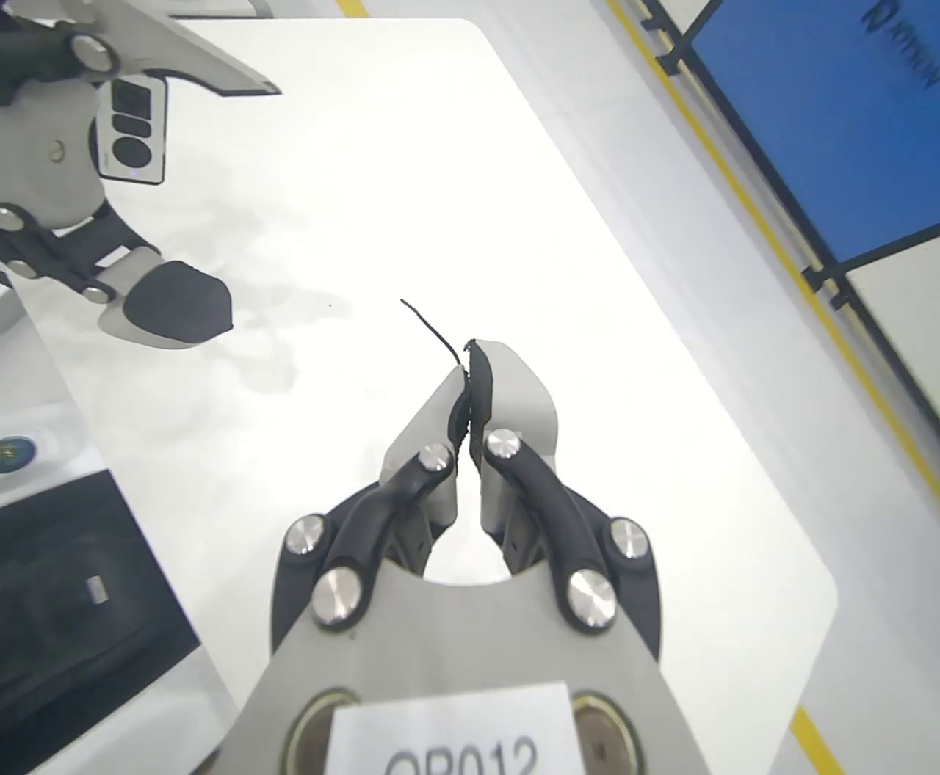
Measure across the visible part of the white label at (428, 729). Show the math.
Physical size ≈ 3.4 cm
Opposite edges: (332, 729), (574, 729)
Size in pixels = 574 - 332 = 242 px
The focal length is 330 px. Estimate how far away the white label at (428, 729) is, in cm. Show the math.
Distance from the camera = focal length * physical size / size in pixels = 330 * 3.4 / 242 = 4.6 cm
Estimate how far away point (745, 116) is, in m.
1.66
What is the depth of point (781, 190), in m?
1.67
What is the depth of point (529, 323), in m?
0.39
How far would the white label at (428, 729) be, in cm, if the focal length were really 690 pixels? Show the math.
Distance from the camera = focal length * physical size / size in pixels = 690 * 3.4 / 242 = 9.7 cm
